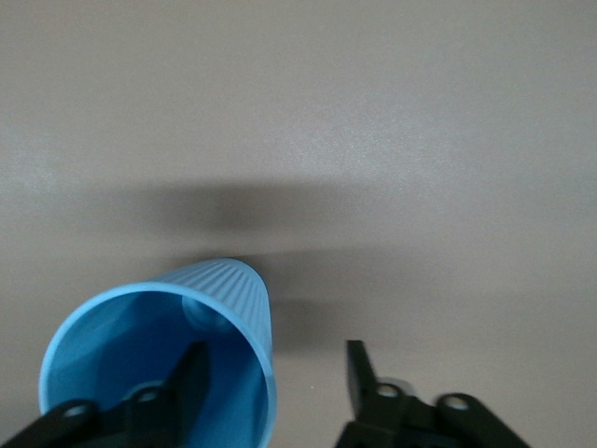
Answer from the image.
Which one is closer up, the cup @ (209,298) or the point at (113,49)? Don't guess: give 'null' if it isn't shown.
cup @ (209,298)
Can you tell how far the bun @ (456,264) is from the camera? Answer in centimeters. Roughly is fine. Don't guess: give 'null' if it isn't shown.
null
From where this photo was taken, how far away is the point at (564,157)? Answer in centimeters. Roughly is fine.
21
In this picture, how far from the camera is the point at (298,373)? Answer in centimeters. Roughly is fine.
23
